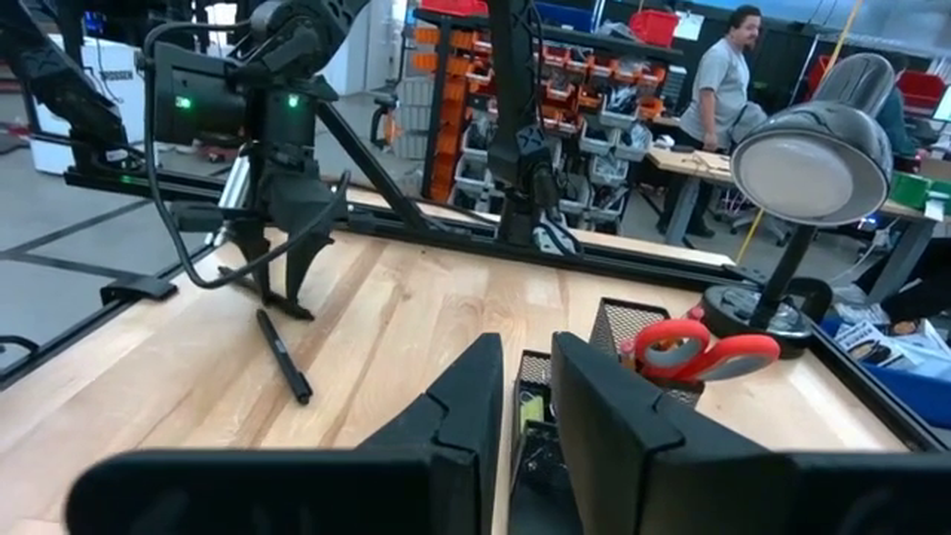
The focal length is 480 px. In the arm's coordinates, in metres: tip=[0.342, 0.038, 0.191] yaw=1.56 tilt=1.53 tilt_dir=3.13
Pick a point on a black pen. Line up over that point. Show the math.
Black pen: pixel (294, 378)
Where the gripper would land: below the image
Offset right in the image: about -0.129 m
Offset up in the image: about 0.215 m
Image right, in the arm's axes = (cos(yaw), sin(yaw)) = (cos(1.56), sin(1.56)) = (0.011, 1.000)
Image up, in the arm's axes = (-sin(yaw), cos(yaw)) = (-1.000, 0.011)
Move = offset right * image right + offset up * image up = -0.129 * (0.011, 1.000) + 0.215 * (-1.000, 0.011) = (-0.216, -0.127) m
Target = tip + move = (0.342, 0.038) + (-0.216, -0.127) = (0.126, -0.089) m
Length of the move = sqrt((-0.216)^2 + (-0.127)^2) = 0.251 m
Lined up before the move (within 0.02 m)? 0.251 >= 0.02, so no
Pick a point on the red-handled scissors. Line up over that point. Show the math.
Red-handled scissors: pixel (675, 354)
Where the gripper would land: below the image
Offset right in the image: about 0.108 m
Offset up in the image: about 0.131 m
Image right, in the arm's axes = (cos(yaw), sin(yaw)) = (cos(1.56), sin(1.56)) = (0.011, 1.000)
Image up, in the arm's axes = (-sin(yaw), cos(yaw)) = (-1.000, 0.011)
Move = offset right * image right + offset up * image up = 0.108 * (0.011, 1.000) + 0.131 * (-1.000, 0.011) = (-0.130, 0.109) m
Target = tip + move = (0.342, 0.038) + (-0.130, 0.109) = (0.212, 0.147) m
Length of the move = sqrt((-0.130)^2 + 0.109^2) = 0.170 m
Lined up before the move (within 0.02 m)? 0.170 >= 0.02, so no
